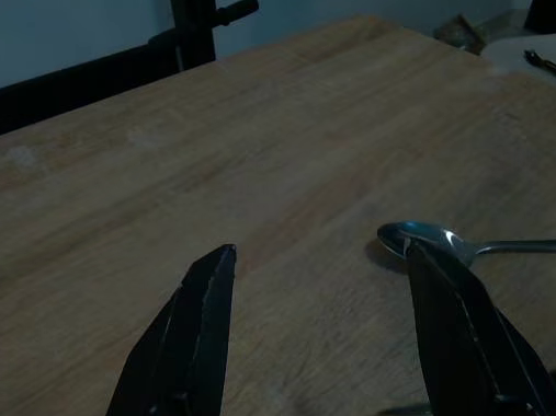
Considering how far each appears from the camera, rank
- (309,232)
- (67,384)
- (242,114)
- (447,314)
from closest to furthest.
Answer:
(447,314) → (67,384) → (309,232) → (242,114)

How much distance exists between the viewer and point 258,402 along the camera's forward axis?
21.5cm

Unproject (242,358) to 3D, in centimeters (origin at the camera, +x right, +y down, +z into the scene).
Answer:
(-1.8, 7.8, 23.2)

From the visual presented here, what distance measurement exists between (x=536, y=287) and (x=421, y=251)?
0.681ft

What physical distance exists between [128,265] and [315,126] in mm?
193

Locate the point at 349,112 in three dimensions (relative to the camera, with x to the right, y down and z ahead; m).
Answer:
(0.064, -0.086, 0.398)

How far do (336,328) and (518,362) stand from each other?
0.589 feet

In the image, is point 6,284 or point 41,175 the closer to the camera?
point 6,284

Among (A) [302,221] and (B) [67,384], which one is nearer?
(B) [67,384]

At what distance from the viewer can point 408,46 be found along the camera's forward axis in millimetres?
493

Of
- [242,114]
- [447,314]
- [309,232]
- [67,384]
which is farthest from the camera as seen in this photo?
[242,114]

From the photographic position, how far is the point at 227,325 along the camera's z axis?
0.097 m

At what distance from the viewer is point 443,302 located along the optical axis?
0.085m

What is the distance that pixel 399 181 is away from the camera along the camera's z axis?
1.085ft

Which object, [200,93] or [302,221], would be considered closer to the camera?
[302,221]

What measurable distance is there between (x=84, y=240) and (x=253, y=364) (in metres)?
0.141

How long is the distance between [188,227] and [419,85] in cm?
27.1

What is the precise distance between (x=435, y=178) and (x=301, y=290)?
14.5cm

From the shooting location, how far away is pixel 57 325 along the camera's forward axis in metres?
0.247

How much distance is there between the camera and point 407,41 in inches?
19.78

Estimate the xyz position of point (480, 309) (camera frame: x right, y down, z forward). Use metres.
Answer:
(0.035, 0.018, 0.077)

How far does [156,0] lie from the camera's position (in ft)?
2.835

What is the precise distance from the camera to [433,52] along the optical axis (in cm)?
48.3
